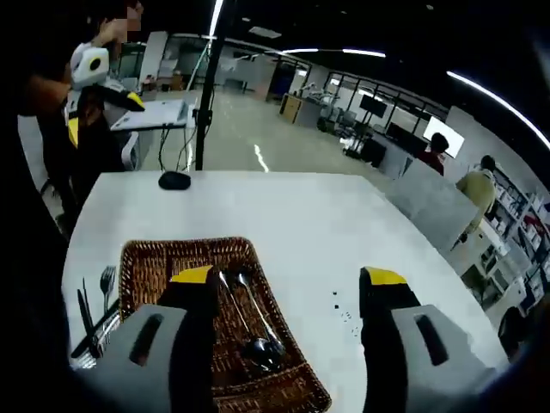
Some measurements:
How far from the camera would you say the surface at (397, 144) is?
roughly 11.6 feet

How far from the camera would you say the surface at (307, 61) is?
roughly 17.1 feet

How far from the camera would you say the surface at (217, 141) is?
roughly 9.1 feet

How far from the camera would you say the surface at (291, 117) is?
roughly 15.7 feet

